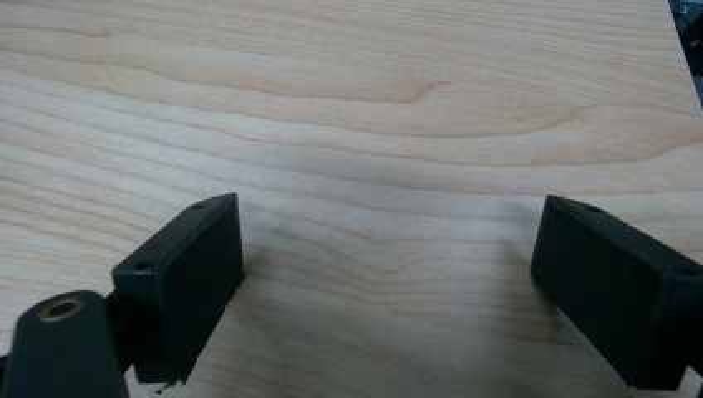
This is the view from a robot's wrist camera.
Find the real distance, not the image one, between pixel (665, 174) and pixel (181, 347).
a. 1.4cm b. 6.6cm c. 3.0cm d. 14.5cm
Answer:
d
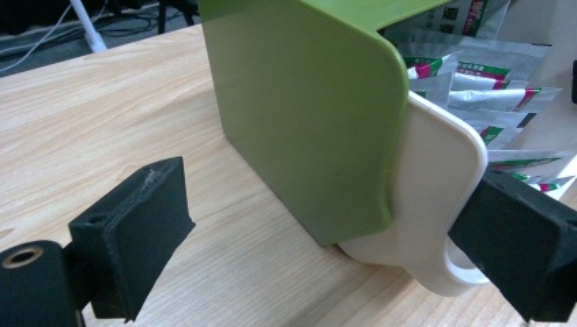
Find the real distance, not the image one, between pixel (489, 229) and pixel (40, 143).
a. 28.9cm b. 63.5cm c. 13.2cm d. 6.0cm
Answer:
a
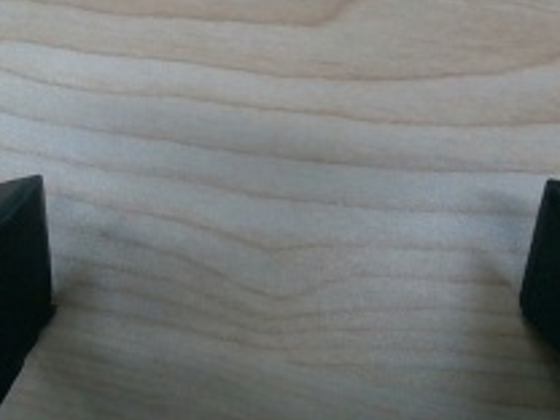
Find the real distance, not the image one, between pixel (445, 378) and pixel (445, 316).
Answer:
1.0cm
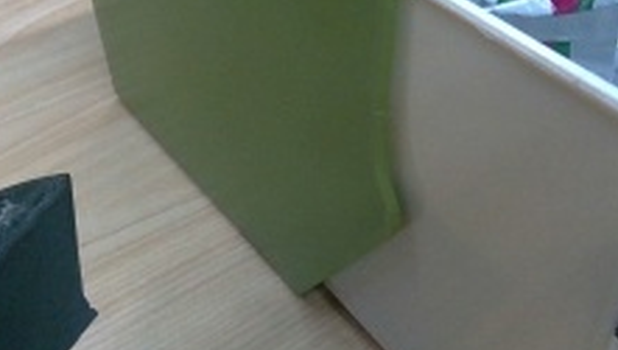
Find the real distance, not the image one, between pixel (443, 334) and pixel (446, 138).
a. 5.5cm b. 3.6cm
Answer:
a
